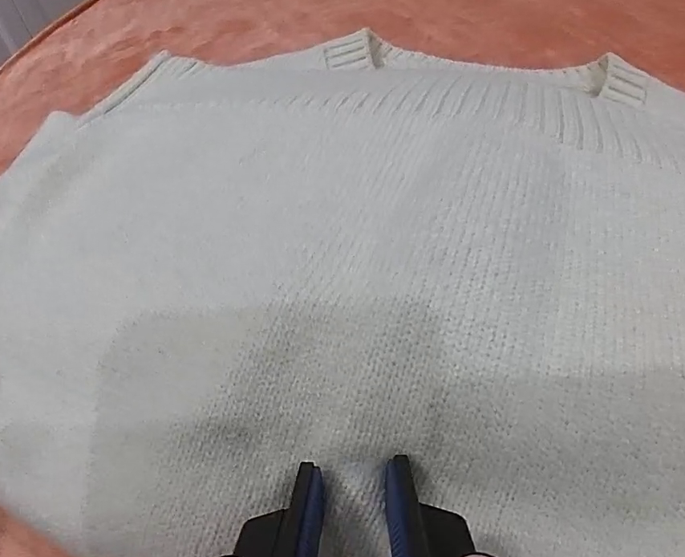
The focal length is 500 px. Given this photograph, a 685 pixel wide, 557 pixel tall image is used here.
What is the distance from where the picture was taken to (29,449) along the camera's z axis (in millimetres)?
130

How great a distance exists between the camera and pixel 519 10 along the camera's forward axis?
0.333 meters

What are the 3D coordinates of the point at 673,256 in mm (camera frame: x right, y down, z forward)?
(107, -11, 135)

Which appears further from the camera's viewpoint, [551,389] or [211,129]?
[211,129]

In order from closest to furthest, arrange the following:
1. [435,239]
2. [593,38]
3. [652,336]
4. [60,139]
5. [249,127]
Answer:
1. [652,336]
2. [435,239]
3. [249,127]
4. [60,139]
5. [593,38]

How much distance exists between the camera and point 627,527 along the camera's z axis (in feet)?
0.305

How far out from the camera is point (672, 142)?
17.9 cm

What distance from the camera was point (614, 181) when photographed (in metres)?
0.159

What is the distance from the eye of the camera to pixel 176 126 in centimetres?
22.2

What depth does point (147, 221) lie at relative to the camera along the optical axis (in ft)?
0.594

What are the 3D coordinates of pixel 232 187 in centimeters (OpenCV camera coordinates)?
(-4.1, -3.5, 18.2)

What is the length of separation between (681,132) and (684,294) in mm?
112

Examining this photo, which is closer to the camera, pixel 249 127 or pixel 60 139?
pixel 249 127

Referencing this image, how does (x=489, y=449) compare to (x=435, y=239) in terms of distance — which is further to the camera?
(x=435, y=239)

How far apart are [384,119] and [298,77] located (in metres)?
0.069

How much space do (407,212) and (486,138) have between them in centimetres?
5.1

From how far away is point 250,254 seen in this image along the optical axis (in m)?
0.157

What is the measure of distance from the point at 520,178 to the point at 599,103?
0.280 ft

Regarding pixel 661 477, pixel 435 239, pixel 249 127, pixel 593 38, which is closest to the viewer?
pixel 661 477

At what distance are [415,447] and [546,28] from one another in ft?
1.075

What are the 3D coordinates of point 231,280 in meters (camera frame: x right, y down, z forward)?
(-0.035, 0.000, 0.152)

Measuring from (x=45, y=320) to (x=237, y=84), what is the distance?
0.150 meters

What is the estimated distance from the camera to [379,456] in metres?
0.112
